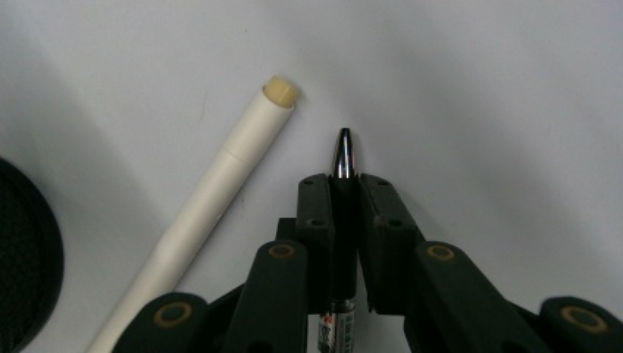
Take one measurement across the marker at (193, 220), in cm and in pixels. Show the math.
Real span ≈ 1.1 cm
Edges: (181, 212), (209, 230)
Span in the image = √((209 - 181)² + (230 - 212)²) = 33 px
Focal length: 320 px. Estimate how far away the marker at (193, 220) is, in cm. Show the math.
Depth = focal length · real span / span in the image = 320 · 1.1 / 33 = 10.7 cm
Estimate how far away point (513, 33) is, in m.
0.110
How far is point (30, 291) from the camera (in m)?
0.105
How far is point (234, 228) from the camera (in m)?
0.114
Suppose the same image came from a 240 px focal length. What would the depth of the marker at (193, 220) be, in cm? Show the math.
Depth = focal length · real span / span in the image = 240 · 1.1 / 33 = 8.0 cm
